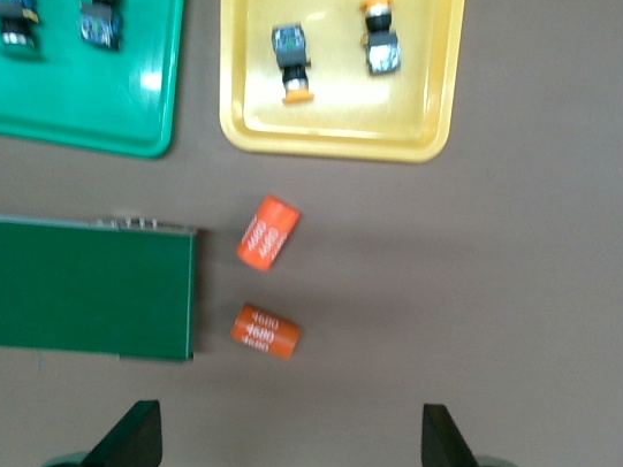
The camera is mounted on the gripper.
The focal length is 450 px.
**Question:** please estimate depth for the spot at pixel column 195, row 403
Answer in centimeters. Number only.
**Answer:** 60.7

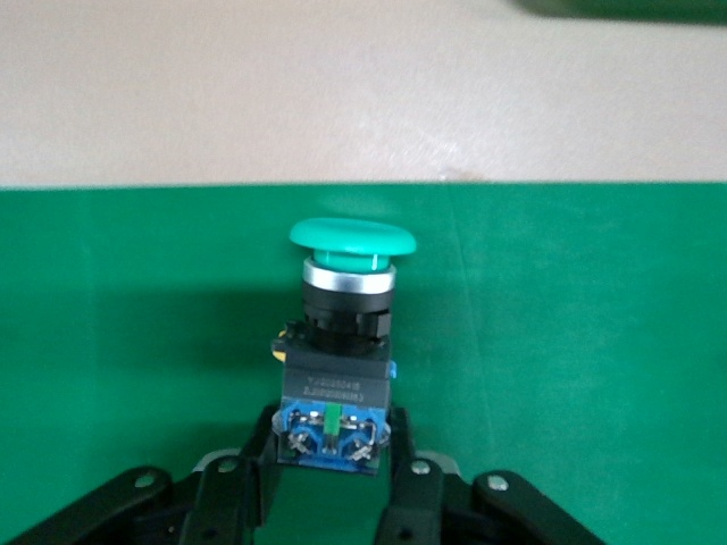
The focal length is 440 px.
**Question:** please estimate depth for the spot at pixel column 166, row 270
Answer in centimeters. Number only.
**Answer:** 15.5

